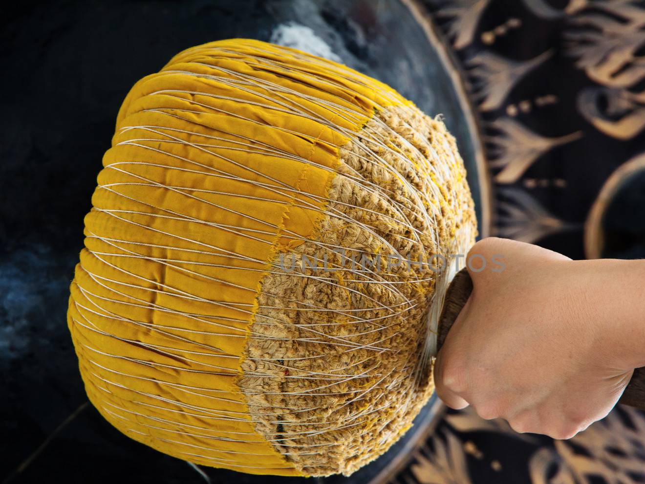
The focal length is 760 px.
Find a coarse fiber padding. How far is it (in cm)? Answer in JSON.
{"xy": [268, 262], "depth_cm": 35.3}
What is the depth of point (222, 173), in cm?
35.8
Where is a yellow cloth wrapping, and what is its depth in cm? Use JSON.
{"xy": [205, 237], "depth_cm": 35.6}
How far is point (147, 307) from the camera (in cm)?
36.6
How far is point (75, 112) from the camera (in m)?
0.435
